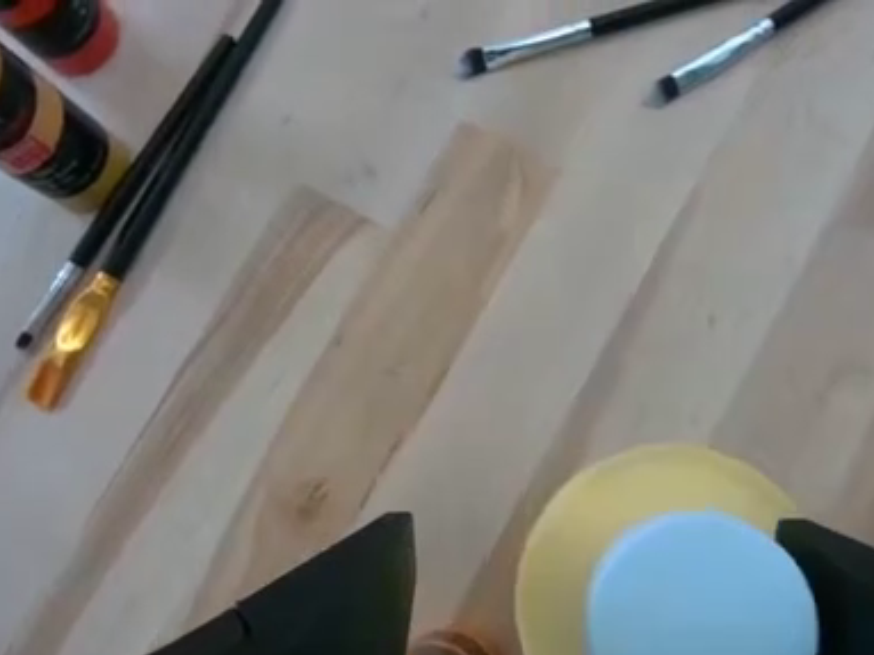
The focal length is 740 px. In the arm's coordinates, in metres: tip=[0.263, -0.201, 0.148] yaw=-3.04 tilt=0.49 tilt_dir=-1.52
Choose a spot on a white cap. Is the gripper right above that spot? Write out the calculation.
White cap: pixel (701, 608)
Spot straight below the gripper: (597, 545)
Gap right in the picture ≈ 0.011 m
Gap up in the picture ≈ -0.007 m
Picture right, in the arm's axes = (cos(yaw), sin(yaw)) = (cos(-3.04), sin(-3.04)) = (-0.995, -0.101)
Picture up, in the arm's axes = (-sin(yaw), cos(yaw)) = (0.101, -0.995)
Move = gap right × picture right + gap up × picture up = 0.011 × (-0.995, -0.101) + (-0.007) × (0.101, -0.995) = (-0.012, 0.006) m
New position = tip + move = (0.263, -0.201) + (-0.012, 0.006) = (0.251, -0.195) m
Distance to move = √((-0.012)² + 0.006²) = 0.013 m
Lined up (within 0.02 m)? 0.013 < 0.02, so yes
